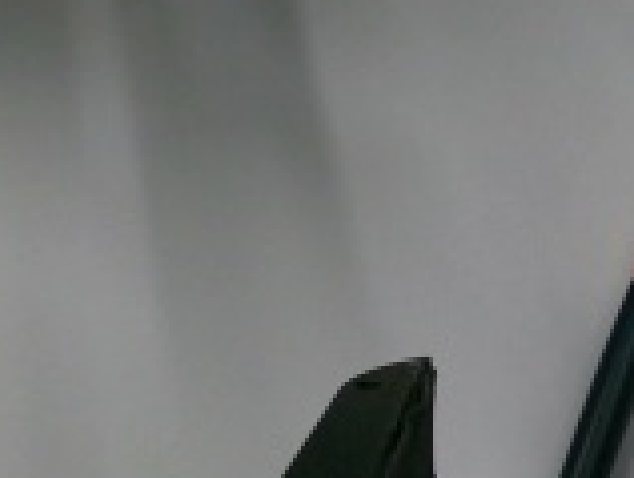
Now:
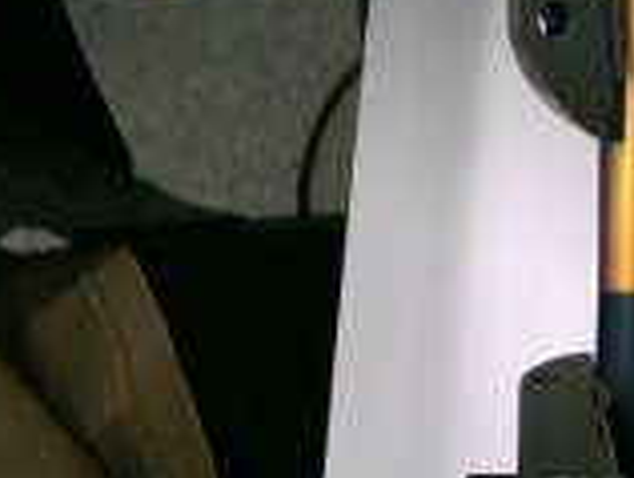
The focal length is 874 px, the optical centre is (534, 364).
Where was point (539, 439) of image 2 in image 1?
on the gripper
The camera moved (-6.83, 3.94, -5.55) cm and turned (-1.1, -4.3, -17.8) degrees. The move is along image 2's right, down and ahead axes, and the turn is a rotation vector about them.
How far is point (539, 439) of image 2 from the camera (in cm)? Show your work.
Same point in image 1: it moves with the camera, so can't triangulate
Depth by eye ~ 8.7 cm
